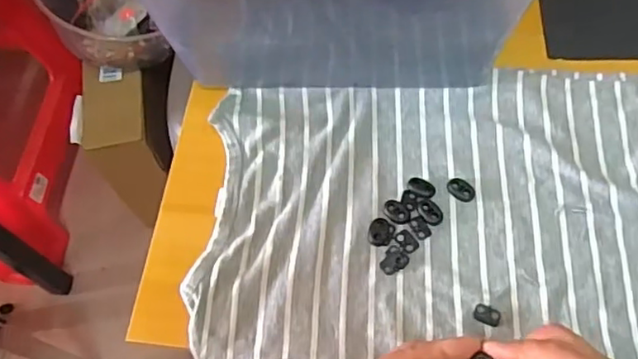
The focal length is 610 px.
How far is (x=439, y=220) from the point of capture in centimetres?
46.3

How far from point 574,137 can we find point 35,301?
886 mm

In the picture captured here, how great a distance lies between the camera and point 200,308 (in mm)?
440

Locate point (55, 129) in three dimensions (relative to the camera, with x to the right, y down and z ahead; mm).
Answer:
(-418, -79, 971)

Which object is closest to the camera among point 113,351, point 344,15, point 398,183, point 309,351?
point 309,351

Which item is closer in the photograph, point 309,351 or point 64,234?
point 309,351

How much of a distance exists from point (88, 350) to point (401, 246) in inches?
26.80

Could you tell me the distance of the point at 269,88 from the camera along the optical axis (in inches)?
20.67

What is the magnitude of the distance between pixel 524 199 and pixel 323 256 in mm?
160

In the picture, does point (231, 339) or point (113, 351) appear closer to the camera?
point (231, 339)

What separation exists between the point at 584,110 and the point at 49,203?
0.813 meters

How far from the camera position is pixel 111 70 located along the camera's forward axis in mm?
853

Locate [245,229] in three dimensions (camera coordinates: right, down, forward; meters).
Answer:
(-0.057, 0.039, 0.471)

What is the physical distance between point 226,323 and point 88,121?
510mm

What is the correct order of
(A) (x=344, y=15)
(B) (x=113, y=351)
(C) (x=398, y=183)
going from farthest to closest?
(B) (x=113, y=351), (A) (x=344, y=15), (C) (x=398, y=183)

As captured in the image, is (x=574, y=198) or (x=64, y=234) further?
(x=64, y=234)

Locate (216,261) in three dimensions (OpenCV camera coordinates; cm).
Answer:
(-7.6, 6.1, 45.7)

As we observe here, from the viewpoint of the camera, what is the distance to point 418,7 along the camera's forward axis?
53.8 cm

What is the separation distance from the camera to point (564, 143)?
48.8cm

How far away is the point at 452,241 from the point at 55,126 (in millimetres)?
742

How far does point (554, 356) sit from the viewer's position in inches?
13.10

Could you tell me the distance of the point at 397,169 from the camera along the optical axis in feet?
1.595

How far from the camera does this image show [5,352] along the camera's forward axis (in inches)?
35.78
